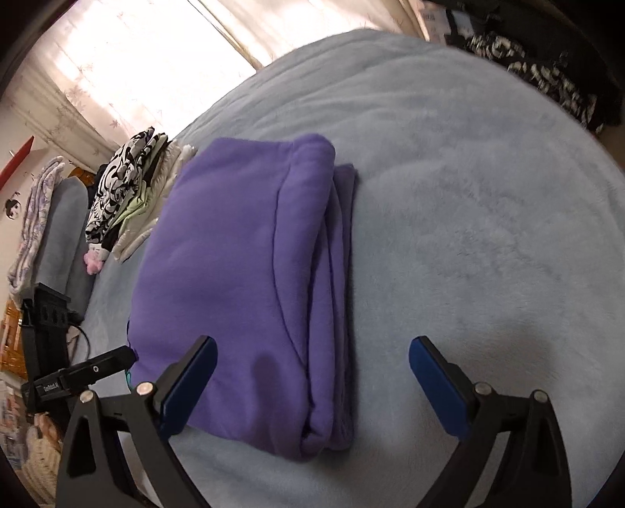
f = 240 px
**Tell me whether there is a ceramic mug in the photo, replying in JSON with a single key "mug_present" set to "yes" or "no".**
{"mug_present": "no"}

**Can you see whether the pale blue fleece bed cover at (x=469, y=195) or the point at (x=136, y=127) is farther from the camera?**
point at (x=136, y=127)

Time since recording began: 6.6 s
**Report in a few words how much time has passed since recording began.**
6.6 seconds

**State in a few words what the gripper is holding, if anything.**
Nothing, its jaws are open

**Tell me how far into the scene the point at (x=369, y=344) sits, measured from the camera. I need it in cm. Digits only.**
14.5

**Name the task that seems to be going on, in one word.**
Folding

